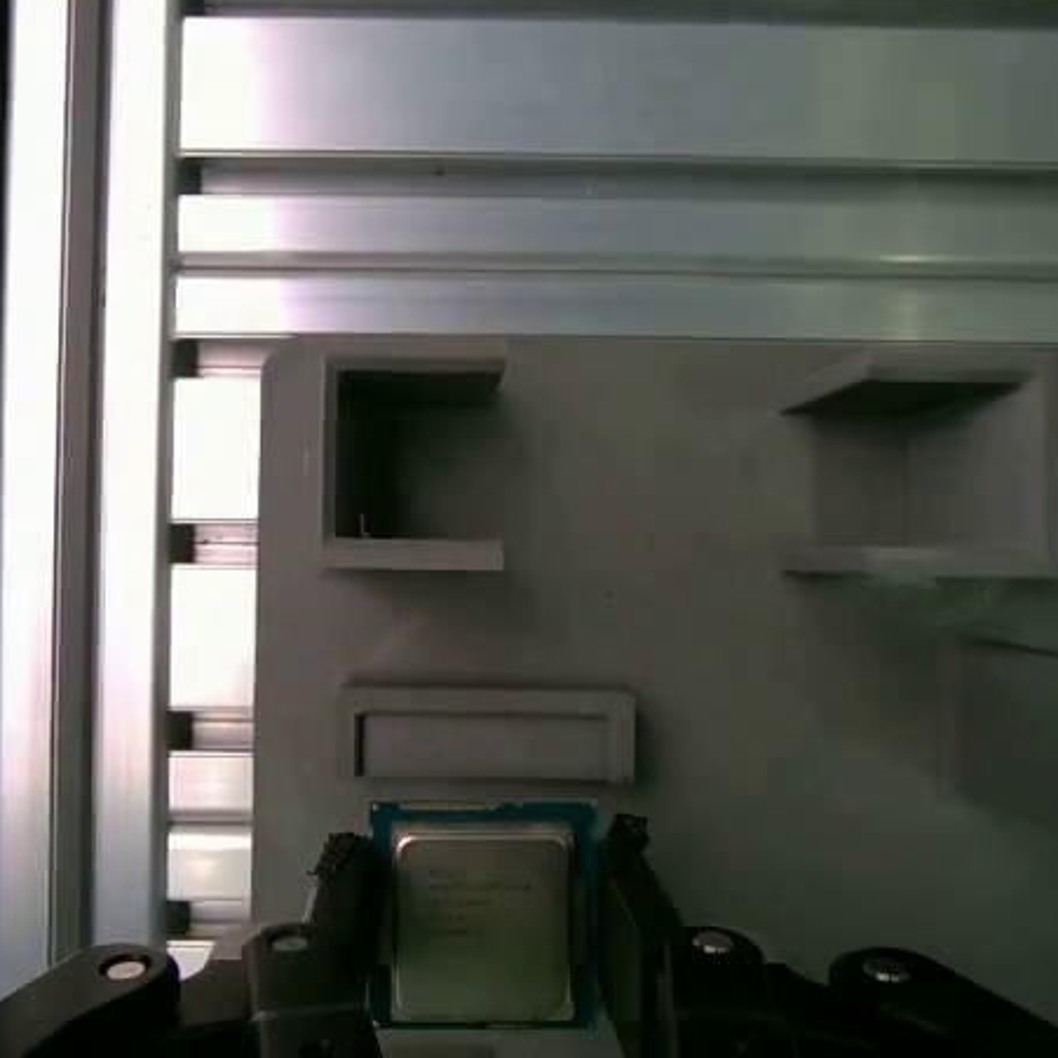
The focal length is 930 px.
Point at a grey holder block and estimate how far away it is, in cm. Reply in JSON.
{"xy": [932, 442], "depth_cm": 18.4}
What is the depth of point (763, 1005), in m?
0.099
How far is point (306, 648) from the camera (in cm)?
19.5
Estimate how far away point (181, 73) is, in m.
0.206
